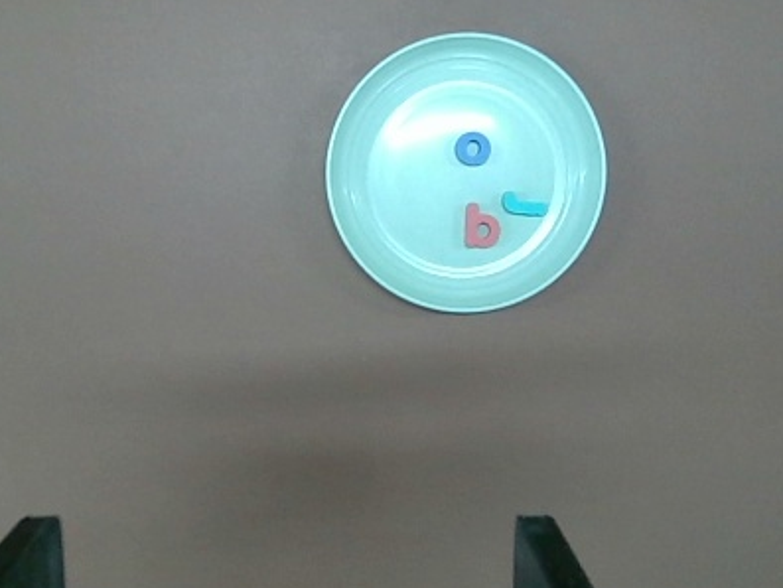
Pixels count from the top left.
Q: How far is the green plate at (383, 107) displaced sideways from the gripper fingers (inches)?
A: right: 1.6 in
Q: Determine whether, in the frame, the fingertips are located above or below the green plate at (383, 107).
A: below
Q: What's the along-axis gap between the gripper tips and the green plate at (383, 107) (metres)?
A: 0.400 m
